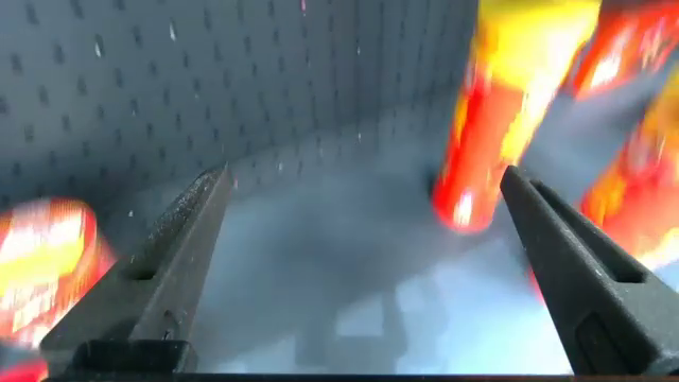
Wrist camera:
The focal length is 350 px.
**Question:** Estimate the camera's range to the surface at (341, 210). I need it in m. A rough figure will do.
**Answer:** roughly 0.37 metres

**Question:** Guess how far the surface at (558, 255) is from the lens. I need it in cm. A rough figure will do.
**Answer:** roughly 9 centimetres

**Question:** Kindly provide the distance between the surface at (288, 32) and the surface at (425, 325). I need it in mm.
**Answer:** roughly 267 millimetres

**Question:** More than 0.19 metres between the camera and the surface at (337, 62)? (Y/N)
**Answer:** Y

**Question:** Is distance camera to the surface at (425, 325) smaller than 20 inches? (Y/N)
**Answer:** Y

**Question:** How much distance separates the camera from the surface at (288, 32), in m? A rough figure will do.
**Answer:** roughly 0.29 metres

